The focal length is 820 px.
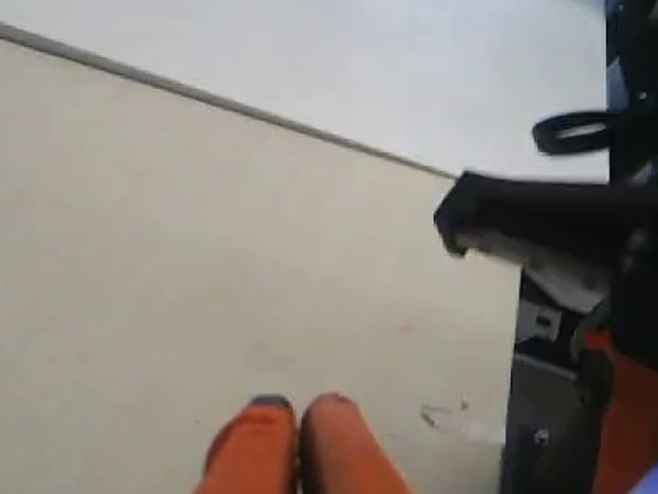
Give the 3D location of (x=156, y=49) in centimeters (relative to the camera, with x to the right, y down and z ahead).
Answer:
(-18.8, -21.5, 88.8)

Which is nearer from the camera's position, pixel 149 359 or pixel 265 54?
pixel 149 359

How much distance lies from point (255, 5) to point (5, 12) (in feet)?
1.003

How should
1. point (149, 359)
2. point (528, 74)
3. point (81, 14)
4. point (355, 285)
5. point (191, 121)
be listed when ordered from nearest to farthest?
point (149, 359)
point (355, 285)
point (191, 121)
point (81, 14)
point (528, 74)

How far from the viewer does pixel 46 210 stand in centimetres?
64.7

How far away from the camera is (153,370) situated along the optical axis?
1.782ft

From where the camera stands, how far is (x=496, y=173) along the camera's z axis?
83.7 centimetres

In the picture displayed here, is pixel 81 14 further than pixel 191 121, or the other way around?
pixel 81 14

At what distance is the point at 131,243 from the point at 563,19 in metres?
0.847

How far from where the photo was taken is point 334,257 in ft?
2.231

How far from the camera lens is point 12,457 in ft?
1.543

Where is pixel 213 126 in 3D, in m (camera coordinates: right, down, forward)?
(-0.113, -0.118, 0.800)

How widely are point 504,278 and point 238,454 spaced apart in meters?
0.632

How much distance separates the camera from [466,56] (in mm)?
1058

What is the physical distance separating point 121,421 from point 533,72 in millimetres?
752

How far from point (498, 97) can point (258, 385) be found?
0.562 metres

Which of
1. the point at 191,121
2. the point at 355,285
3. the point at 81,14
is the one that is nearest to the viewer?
the point at 355,285

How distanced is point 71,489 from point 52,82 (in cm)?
46.4

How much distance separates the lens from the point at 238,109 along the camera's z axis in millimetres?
835

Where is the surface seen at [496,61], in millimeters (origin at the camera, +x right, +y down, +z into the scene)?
(214, -238, 1065)

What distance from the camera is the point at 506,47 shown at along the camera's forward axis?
3.633 ft

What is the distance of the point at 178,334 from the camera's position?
0.575 m

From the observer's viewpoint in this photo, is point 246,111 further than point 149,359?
Yes
